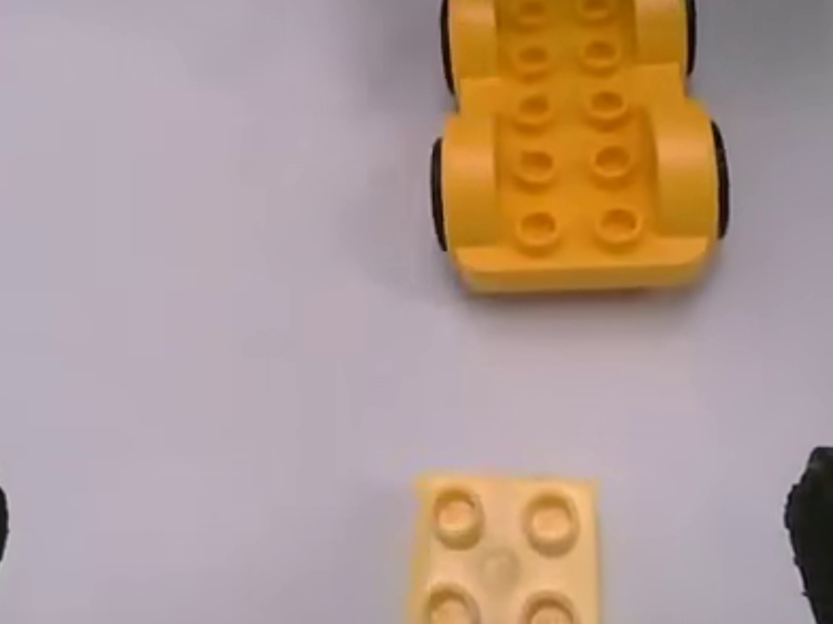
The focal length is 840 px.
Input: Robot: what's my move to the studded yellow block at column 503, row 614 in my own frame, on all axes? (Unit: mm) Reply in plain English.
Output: The studded yellow block at column 503, row 614 is 18 millimeters to the right, 47 millimeters down and 20 millimeters forward.
